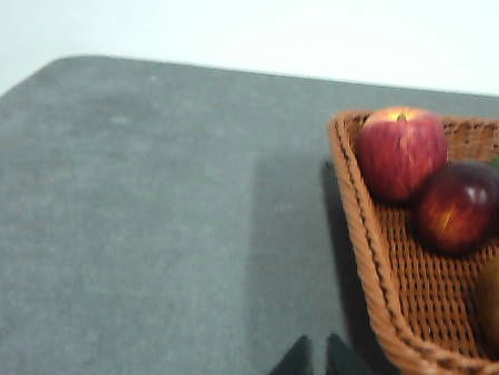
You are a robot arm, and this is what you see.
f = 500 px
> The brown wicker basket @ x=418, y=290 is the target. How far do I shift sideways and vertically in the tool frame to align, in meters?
0.061 metres right; 0.077 metres down
